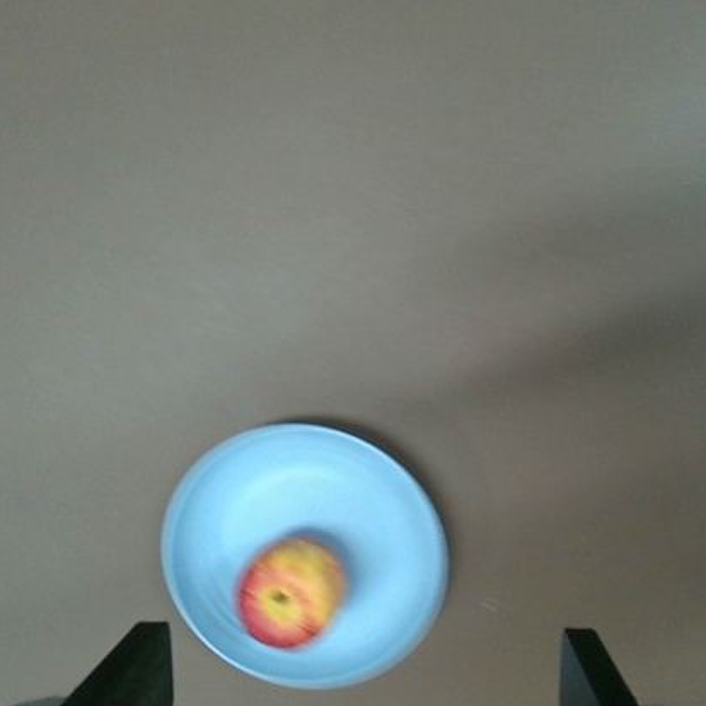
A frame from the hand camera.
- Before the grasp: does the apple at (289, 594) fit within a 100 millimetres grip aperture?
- Yes
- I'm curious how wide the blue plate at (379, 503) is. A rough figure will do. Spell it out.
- Two hundred five millimetres
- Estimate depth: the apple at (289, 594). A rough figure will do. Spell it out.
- Four hundred thirty-five millimetres
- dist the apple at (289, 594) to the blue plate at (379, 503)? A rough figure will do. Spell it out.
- Ninety millimetres
